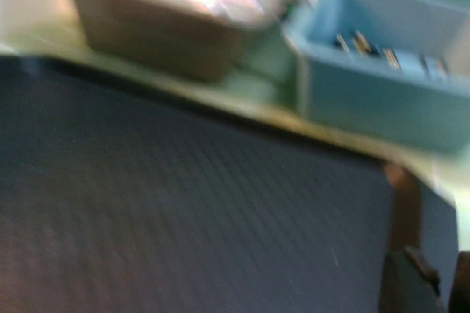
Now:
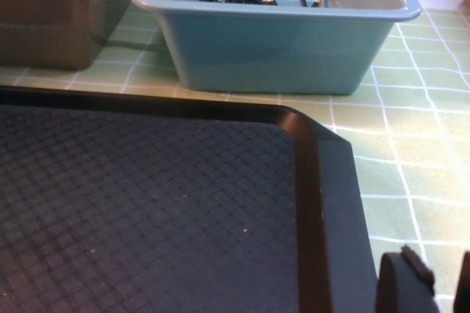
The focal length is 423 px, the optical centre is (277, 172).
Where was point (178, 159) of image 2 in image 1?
[284, 182]
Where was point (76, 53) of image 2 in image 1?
[213, 70]
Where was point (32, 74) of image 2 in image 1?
[172, 81]
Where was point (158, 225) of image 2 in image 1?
[260, 237]
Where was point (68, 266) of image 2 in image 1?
[181, 253]
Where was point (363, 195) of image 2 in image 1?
hidden
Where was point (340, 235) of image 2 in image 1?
hidden
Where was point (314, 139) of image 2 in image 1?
[414, 192]
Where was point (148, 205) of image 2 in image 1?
[254, 217]
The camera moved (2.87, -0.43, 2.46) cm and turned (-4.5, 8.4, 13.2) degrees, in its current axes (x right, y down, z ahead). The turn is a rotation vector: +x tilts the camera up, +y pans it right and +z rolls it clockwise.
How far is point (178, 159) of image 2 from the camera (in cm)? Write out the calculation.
Match in image 1: (284, 182)
Lens distortion: small
Without the rotation = (284, 182) rotated by (4.5, -8.4, -13.2) degrees = (220, 154)
Shift in x = 220 − 178 = 42 px
Pixels from centre = 220 − 277 = -57 px
Depth = (focal length × move right − pixels from centre × move ahead) / shift = (423 × 2.87 − (-57) × 2.46) / 42 = (1214.01 − (-140.22)) / 42 = 1354.23 / 42 = 32.2 cm
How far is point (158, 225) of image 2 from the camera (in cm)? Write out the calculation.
Match in image 1: (260, 237)
Lens distortion: small
Without the rotation = (260, 237) rotated by (4.5, -8.4, -13.2) degrees = (210, 214)
Shift in x = 210 − 158 = 52 px
Pixels from centre = 210 − 277 = -67 px
Depth = (focal length × move right − pixels from centre × move ahead) / shift = (423 × 2.87 − (-67) × 2.46) / 52 = (1214.01 − (-164.82)) / 52 = 1378.83 / 52 = 26.5 cm
